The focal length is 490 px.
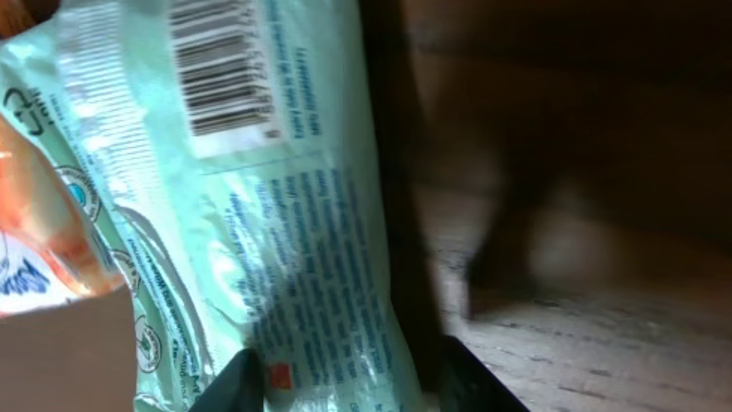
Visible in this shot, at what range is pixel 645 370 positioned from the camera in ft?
0.31

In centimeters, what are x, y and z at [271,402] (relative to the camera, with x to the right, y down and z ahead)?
(-1.8, 3.7, 9.2)

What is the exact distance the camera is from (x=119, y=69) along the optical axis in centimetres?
7.5

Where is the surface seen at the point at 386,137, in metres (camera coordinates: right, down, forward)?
(0.004, -0.013, 0.095)

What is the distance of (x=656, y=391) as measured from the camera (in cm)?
9.7

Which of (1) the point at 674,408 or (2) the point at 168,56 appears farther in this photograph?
(1) the point at 674,408

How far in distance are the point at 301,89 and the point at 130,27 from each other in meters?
0.03

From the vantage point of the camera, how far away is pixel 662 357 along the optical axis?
0.306ft

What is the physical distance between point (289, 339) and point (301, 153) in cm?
3.4

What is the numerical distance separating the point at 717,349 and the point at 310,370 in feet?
0.24

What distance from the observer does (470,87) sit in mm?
86

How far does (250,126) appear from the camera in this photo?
2.95 inches

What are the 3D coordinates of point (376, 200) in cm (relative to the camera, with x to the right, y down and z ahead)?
(0.2, -0.1, 8.4)

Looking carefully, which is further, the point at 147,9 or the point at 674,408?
the point at 674,408

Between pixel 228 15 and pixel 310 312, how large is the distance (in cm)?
5.0

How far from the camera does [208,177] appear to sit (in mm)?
80

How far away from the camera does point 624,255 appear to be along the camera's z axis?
0.09m

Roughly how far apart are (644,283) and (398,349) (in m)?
0.04

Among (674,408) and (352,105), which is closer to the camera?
(352,105)

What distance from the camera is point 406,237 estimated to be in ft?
0.34

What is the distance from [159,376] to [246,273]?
45 mm
